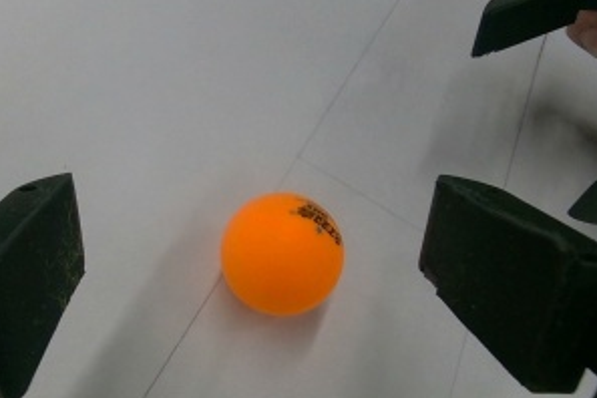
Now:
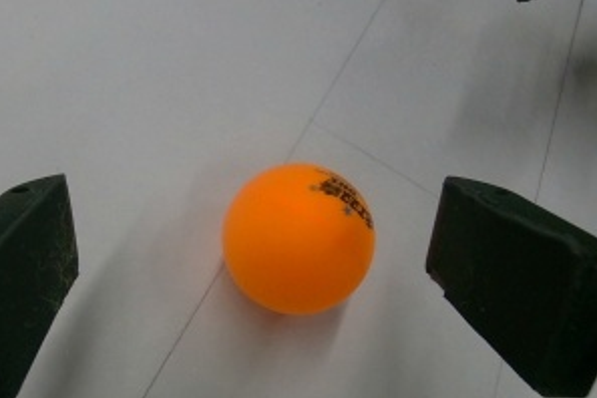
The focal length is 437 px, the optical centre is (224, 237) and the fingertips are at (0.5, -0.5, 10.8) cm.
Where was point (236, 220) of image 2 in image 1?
[232, 237]
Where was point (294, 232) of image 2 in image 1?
[278, 246]
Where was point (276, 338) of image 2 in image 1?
[266, 337]
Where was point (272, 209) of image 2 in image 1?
[261, 229]
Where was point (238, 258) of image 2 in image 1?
[234, 269]
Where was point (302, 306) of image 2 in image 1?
[287, 309]
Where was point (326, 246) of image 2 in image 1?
[305, 259]
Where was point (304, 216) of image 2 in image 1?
[288, 234]
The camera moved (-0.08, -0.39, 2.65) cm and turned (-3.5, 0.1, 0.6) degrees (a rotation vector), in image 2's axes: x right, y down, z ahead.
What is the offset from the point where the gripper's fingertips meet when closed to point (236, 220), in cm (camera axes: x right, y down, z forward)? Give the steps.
In image 1: (232, 237)
Lens distortion: small, but the shift is too small to rely on once the turn is undone
Depth by eye ≈ 10.8 cm
Right of the camera = (x − centre x) × depth / focal length = (236 − 224) × 10.8 / 437 = 0.3 cm
Down from the camera = (y − centre y) × depth / focal length = (220 − 237) × 10.8 / 437 = -0.4 cm
From the fingertips = (right, down, depth) − fingertips = (0.3, -0.4, 10.8) − (0.5, -0.5, 10.8) = (-0.2, 0.1, 0.0) cm
Is that point where the fingertips would close? yes
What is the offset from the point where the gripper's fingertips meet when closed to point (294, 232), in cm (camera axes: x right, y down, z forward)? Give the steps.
In image 1: (278, 246)
Lens distortion: small
With the camera's turn undone = (278, 246) rotated by (3.5, -0.1, -0.6) degrees = (277, 219)
Shift in x = 277 − 294 = -17 px
Pixels from centre = 277 − 224 = 53 px
Depth = (focal length × move right − pixels from centre × move ahead) / shift = (437 × (-0.08) − 53 × 2.65) / (-17) = (-34.96 − 140.45) / (-17) = -175.41 / (-17) = 10.3 cm
Right of the camera = (x − centre x) × depth / focal length = (294 − 224) × 10.3 / 437 = 1.6 cm
Down from the camera = (y − centre y) × depth / focal length = (232 − 237) × 10.3 / 437 = -0.1 cm
From the fingertips = (right, down, depth) − fingertips = (1.6, -0.1, 10.3) − (0.5, -0.5, 10.8) = (1.1, 0.4, -0.5) cm
Is that point where the fingertips would close? yes
